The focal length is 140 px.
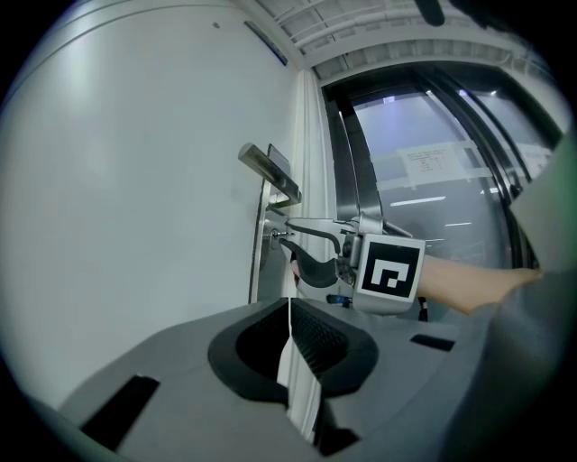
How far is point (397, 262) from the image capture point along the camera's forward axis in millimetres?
92

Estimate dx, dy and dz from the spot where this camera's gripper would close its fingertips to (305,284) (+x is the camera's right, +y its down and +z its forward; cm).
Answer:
(1.1, 0.7, 3.7)

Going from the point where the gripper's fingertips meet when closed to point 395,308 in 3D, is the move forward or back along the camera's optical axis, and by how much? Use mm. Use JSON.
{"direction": "back", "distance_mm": 19}

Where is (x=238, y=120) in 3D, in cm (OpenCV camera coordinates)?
(-9.0, -20.1, 19.7)

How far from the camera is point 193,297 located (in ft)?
0.423

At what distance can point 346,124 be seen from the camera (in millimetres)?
789

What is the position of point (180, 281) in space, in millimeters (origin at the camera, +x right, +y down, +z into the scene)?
(-117, 55, 121)

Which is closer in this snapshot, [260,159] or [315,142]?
[260,159]

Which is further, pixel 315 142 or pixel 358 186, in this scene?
pixel 358 186

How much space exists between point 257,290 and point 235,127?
0.904 feet

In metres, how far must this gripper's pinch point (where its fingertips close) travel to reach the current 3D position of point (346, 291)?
0.053

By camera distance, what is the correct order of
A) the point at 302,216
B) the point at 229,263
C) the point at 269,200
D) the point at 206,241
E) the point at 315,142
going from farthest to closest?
the point at 315,142, the point at 302,216, the point at 269,200, the point at 229,263, the point at 206,241

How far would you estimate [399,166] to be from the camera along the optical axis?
538mm

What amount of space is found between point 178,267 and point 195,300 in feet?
0.141

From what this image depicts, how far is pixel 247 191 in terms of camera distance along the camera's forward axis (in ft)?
0.695

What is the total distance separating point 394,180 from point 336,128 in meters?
0.502

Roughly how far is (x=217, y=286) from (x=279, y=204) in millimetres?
164

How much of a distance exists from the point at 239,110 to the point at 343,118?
40.03 inches

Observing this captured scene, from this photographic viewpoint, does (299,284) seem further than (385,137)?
No

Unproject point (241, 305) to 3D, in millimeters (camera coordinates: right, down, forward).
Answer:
(-70, 110, 181)

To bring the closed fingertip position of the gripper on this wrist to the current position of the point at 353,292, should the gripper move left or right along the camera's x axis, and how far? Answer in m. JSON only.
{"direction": "right", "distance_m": 0.051}

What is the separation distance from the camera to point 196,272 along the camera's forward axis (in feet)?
0.452

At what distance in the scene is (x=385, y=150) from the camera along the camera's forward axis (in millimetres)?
597

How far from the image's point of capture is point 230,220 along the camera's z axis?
182 millimetres

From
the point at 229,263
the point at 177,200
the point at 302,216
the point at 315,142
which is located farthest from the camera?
the point at 315,142

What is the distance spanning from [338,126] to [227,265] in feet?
3.388

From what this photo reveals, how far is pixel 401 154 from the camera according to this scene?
53.9cm
